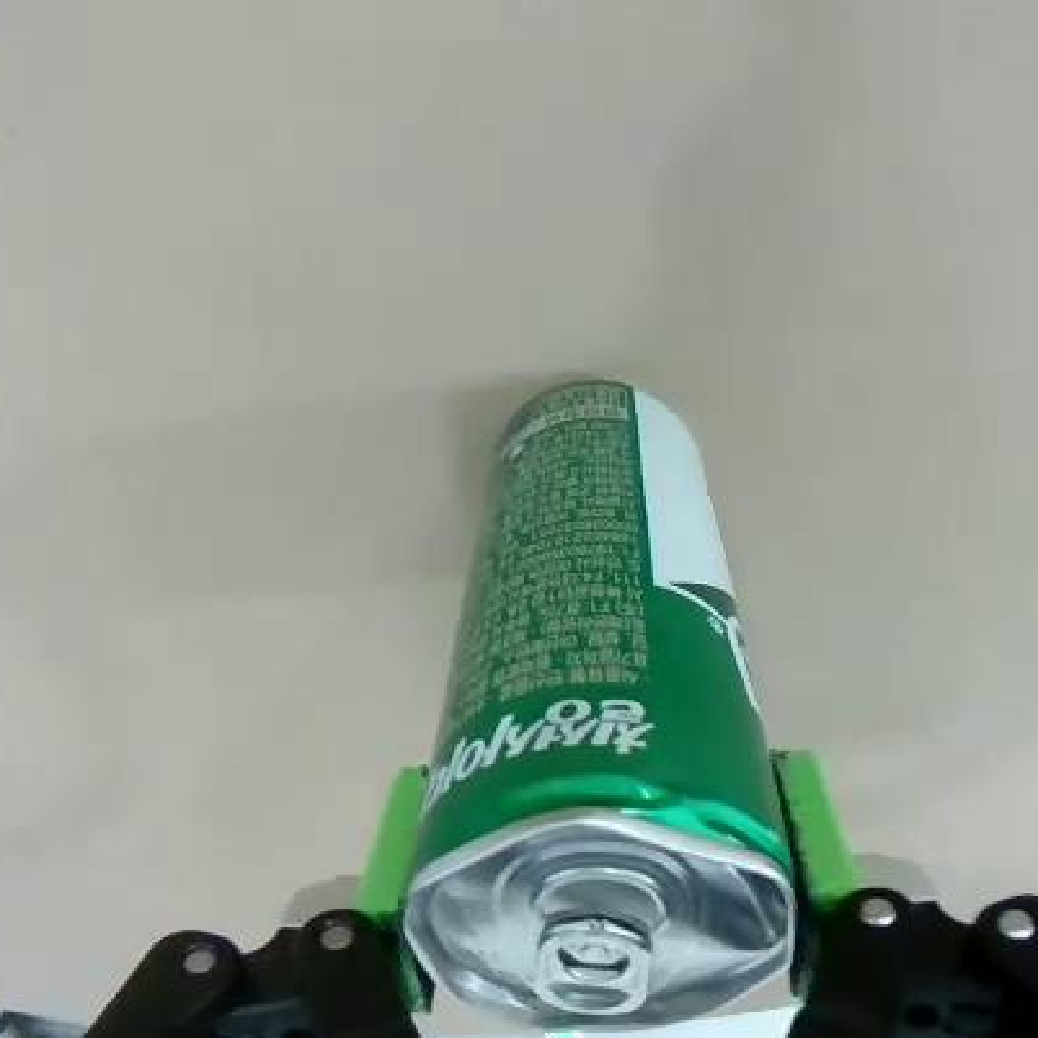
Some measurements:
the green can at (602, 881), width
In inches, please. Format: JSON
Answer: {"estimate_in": 1.6}
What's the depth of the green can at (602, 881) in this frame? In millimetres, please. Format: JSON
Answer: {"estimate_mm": 92}
